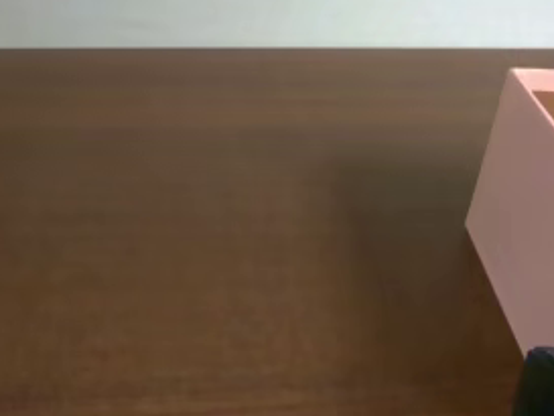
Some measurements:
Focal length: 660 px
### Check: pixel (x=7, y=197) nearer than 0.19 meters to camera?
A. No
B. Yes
A. No

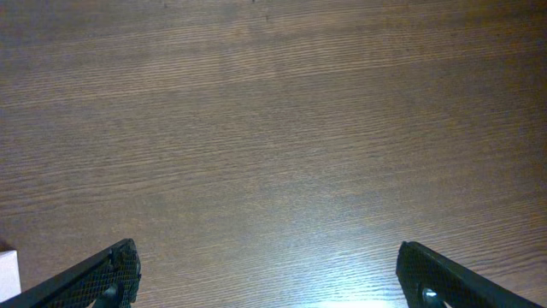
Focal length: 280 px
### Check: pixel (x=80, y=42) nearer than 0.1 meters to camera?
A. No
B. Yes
A. No

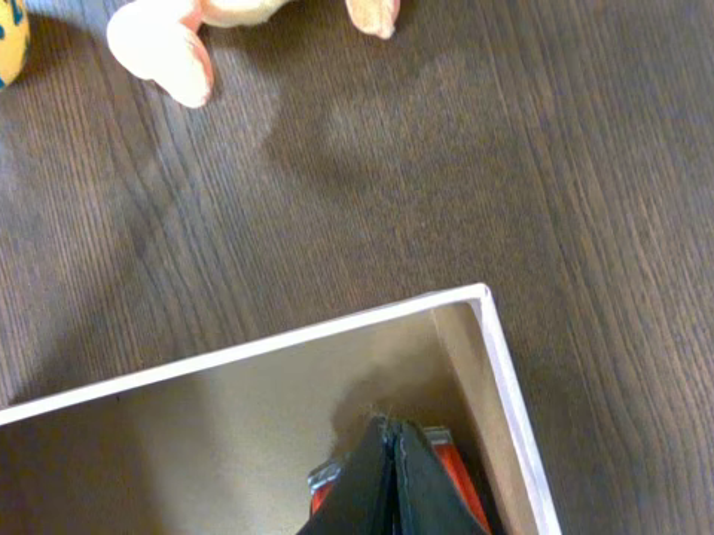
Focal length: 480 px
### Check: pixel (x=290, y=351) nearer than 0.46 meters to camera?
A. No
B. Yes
B. Yes

